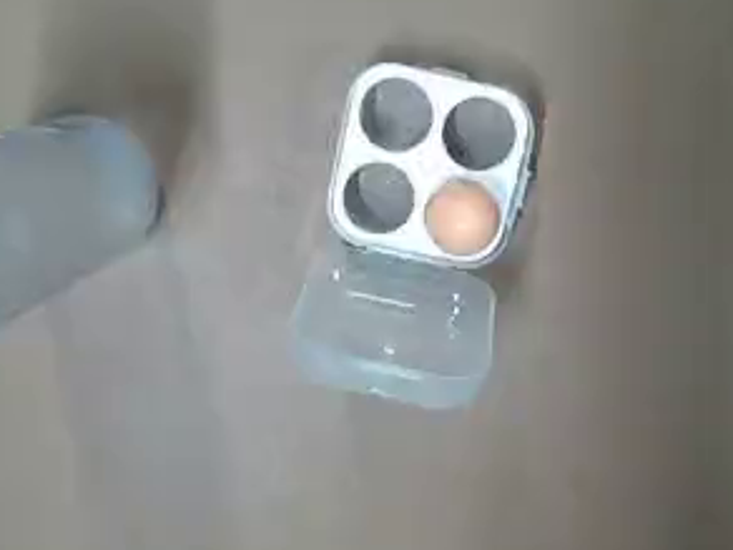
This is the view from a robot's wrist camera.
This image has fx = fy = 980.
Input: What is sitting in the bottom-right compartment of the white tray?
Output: It is a brown egg.
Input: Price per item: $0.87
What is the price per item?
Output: $0.87
Input: Camera distance of the spot at x=480, y=26? Answer in a sentence.
Output: I'd say 56.4cm.
Input: What is the distance between the camera and the egg box at x=435, y=161? Tell me briefly.
Output: Depth: 55.4cm.
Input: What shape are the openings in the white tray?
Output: The openings in the white tray are round.
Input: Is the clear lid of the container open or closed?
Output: The clear lid is open.
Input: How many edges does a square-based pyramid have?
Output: A square-based pyramid has eight edges.
Input: how far between the egg box at x=435, y=161 and the spot at x=405, y=28
Tell me briefly.
Output: Estimated: 7.9cm.
